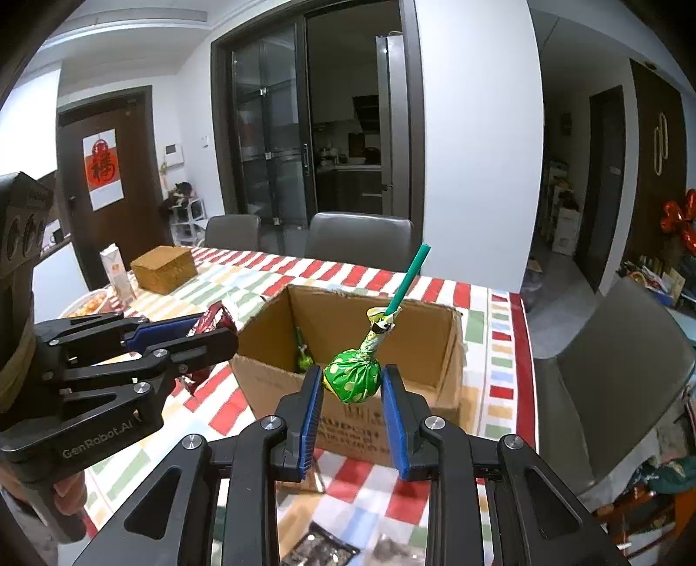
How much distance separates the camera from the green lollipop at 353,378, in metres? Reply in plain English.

Measured from the camera, the green lollipop at 353,378 is 0.106 m away.

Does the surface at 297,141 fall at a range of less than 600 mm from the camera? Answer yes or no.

no

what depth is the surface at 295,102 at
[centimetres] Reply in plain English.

The surface at 295,102 sits 136.1 cm from the camera.

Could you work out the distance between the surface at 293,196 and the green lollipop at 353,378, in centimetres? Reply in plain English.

A string stretched from the surface at 293,196 to the green lollipop at 353,378 would measure 186.4 cm.

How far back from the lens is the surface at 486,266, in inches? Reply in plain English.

The depth of the surface at 486,266 is 51.7 in.

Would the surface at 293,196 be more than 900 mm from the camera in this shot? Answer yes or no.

yes

